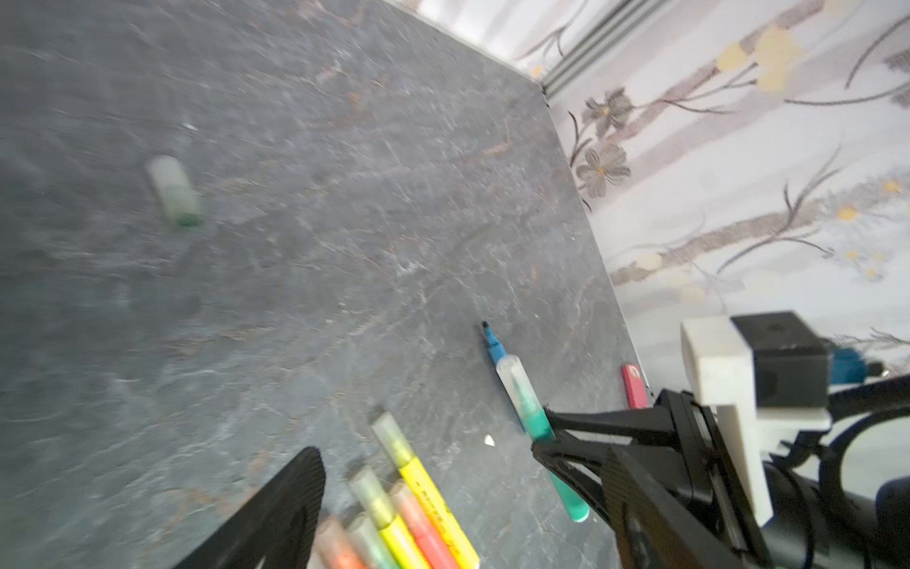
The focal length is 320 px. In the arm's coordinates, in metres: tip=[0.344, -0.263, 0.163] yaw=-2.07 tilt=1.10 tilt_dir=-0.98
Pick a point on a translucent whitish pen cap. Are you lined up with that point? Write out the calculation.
Translucent whitish pen cap: pixel (386, 429)
Going straight down, the gripper lands at: (295, 455)
Offset right in the picture ≈ 0.056 m
Offset up in the picture ≈ 0.015 m
Picture right, in the arm's axes = (cos(yaw), sin(yaw)) = (cos(-2.07), sin(-2.07)) = (-0.479, -0.878)
Picture up, in the arm's axes = (-sin(yaw), cos(yaw)) = (0.878, -0.479)
Move = offset right × picture right + offset up × picture up = 0.056 × (-0.479, -0.878) + 0.015 × (0.878, -0.479) = (-0.014, -0.056) m
New position = tip + move = (0.344, -0.263) + (-0.014, -0.056) = (0.330, -0.319) m
Distance to move = √((-0.014)² + (-0.056)²) = 0.058 m
Lined up (within 0.02 m)? 0.058 ≥ 0.02, so no
